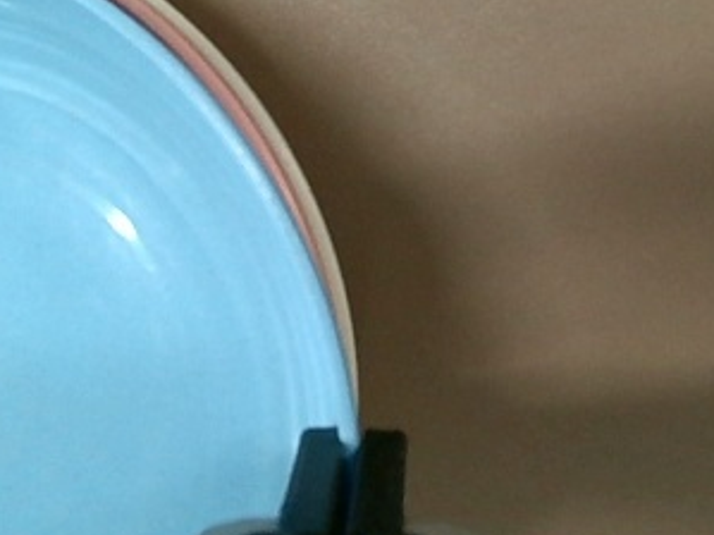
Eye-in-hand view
Depth reading at the spot at pixel (624, 173)? Tell me briefly. Answer: 18.8 cm.
Depth reading at the spot at pixel (516, 170)? Tell me briefly. Answer: 19.4 cm.
Depth reading at the spot at pixel (567, 507)? Tell me briefly. Answer: 20.9 cm.
Depth reading at the spot at pixel (591, 37)? Tell me briefly. Answer: 18.3 cm.
Depth reading at the spot at pixel (287, 15)? Tell me briefly. Answer: 20.0 cm.
